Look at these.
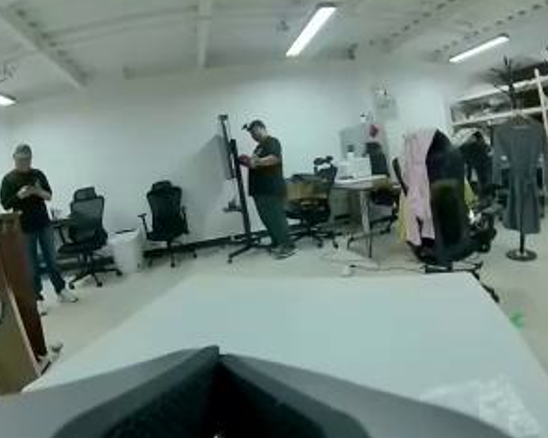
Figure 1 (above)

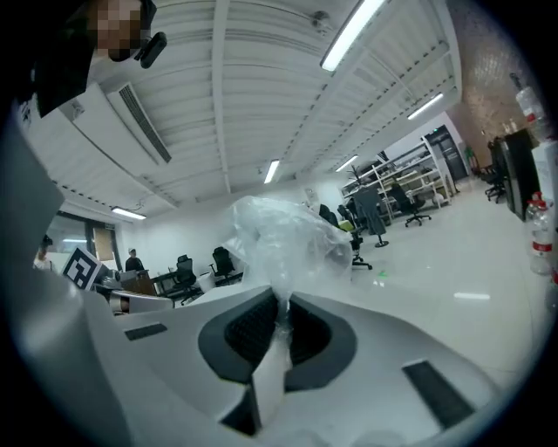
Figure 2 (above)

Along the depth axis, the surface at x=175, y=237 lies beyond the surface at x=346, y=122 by 93 centimetres.
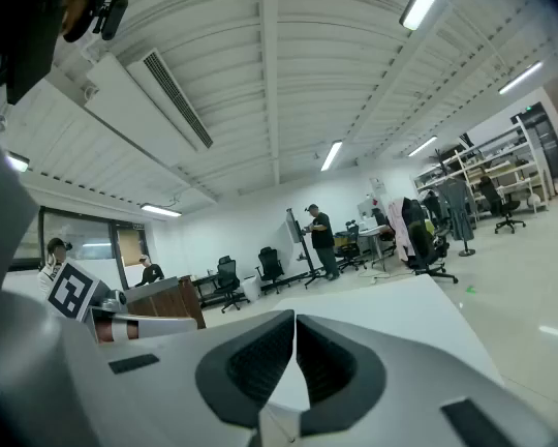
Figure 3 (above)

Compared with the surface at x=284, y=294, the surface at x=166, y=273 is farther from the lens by 55 centimetres.
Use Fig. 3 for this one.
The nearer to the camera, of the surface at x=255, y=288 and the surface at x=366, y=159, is the surface at x=255, y=288.
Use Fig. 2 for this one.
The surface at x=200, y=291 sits 311 centimetres from the camera.
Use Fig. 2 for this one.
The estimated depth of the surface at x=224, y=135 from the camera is 195 centimetres.
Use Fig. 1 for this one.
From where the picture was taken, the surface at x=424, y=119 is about 453 centimetres away.
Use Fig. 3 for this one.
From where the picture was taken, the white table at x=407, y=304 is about 38 centimetres away.
